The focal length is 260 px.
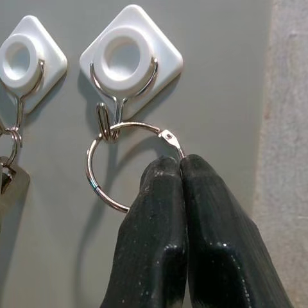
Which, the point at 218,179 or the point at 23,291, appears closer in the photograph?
the point at 218,179

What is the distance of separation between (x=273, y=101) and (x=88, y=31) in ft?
0.30

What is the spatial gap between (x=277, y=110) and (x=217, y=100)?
0.02 metres

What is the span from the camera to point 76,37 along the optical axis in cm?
12.7

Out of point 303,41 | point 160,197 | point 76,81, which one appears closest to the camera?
point 160,197

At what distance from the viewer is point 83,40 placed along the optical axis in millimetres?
126

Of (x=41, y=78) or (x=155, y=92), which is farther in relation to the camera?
(x=41, y=78)

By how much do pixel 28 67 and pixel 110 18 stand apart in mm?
52

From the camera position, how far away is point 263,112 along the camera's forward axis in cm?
10.0

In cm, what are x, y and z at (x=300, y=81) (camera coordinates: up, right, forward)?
(2.8, 5.5, 9.6)

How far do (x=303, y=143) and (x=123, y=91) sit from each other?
77 millimetres

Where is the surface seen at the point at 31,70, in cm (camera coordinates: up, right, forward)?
(4.2, -6.2, 13.2)

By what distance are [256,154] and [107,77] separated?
0.07 meters

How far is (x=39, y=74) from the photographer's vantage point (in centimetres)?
13.2

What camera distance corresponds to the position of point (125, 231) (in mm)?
63

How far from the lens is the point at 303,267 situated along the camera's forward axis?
99mm

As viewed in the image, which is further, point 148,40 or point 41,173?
point 41,173

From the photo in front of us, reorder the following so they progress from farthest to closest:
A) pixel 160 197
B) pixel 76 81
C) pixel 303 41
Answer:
pixel 76 81, pixel 303 41, pixel 160 197

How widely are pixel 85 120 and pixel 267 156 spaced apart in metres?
0.08

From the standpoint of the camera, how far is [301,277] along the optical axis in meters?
0.10

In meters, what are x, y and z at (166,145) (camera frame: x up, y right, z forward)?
(0.004, 0.006, 0.113)

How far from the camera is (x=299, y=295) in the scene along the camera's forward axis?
3.88 inches

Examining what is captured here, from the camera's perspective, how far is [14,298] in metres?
0.14
